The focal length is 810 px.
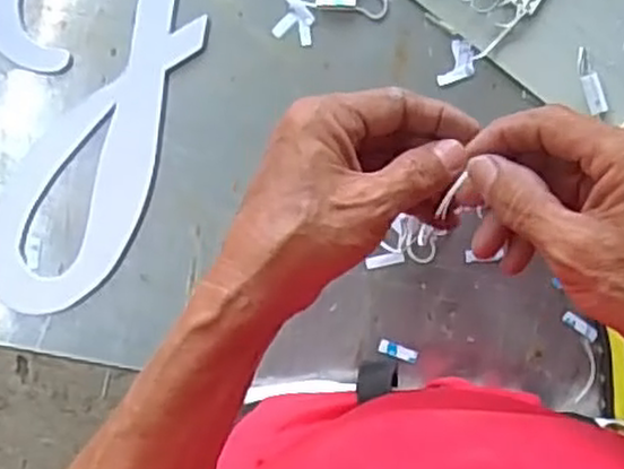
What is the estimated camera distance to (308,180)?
0.36 m

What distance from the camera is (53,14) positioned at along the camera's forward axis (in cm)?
55.9

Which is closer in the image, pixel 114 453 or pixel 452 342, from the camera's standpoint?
pixel 114 453

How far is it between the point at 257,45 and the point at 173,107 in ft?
0.23

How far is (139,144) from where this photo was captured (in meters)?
0.55

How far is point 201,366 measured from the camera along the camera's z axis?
35.4cm

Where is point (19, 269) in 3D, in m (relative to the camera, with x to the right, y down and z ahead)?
(-0.185, 0.022, 0.549)

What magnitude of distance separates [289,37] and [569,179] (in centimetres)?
25.0

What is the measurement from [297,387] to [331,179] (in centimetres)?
21.3

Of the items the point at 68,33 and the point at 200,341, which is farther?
the point at 68,33

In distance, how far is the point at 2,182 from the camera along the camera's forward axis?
0.56 meters

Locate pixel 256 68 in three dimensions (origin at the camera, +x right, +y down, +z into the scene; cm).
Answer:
(-3.6, -11.0, 54.7)

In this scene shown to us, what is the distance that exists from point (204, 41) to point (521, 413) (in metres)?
0.32

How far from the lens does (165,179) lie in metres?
0.55

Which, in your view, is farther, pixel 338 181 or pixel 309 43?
pixel 309 43

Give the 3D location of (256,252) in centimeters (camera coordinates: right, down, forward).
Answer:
(-2.3, 0.8, 35.3)

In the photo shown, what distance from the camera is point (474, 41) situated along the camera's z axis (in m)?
0.52

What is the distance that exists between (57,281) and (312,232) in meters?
0.26

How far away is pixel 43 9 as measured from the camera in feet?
1.84

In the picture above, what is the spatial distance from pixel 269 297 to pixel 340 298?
0.606ft

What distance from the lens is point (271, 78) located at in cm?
54.7
